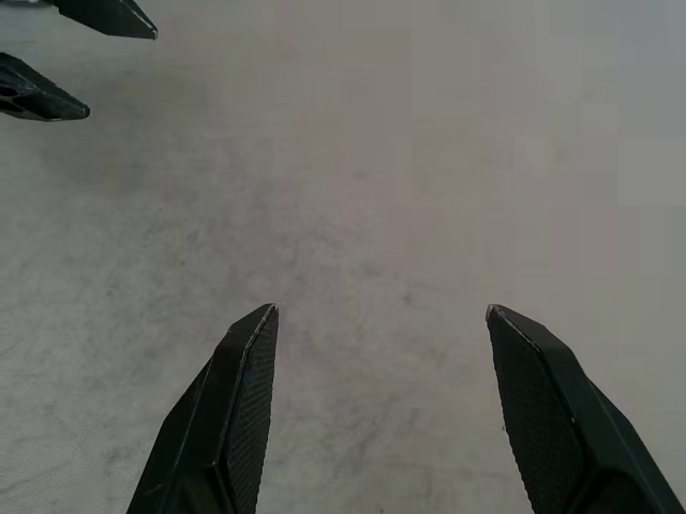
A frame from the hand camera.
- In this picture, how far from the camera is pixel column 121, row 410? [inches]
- 6.3in
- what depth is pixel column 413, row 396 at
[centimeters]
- 16.8cm
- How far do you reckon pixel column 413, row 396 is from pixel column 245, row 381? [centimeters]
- 10.8cm
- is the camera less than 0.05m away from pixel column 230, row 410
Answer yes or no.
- no
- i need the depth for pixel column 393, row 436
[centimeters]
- 15.9cm
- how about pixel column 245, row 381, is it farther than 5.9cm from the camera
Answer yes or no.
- yes
